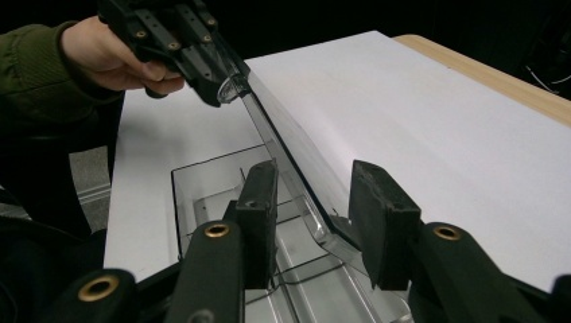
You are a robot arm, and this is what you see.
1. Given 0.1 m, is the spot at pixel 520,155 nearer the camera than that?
No
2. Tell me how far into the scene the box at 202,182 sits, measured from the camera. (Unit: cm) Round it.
28 cm
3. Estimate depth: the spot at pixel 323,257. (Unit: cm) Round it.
23 cm
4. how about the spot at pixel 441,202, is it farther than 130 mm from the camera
Yes
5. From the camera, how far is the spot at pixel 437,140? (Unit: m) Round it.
0.33 m
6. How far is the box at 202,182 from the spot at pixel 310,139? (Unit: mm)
140 mm
